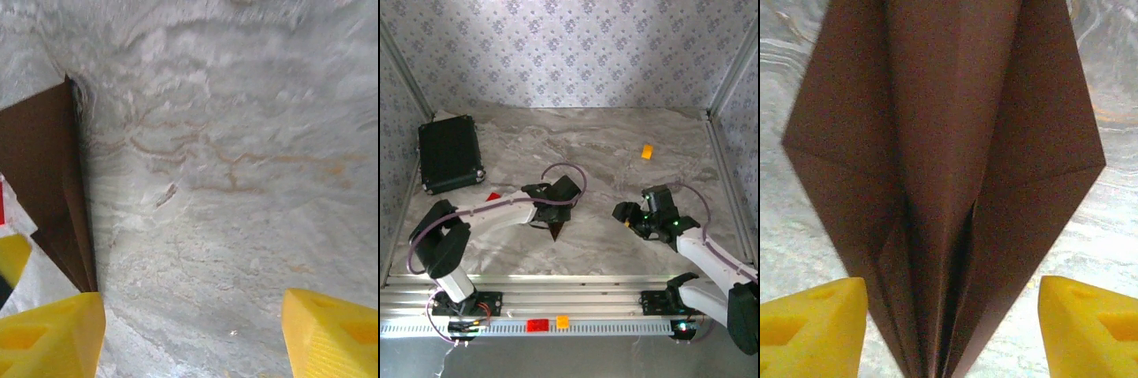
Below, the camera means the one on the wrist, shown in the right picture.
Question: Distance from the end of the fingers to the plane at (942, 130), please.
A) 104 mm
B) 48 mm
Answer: B

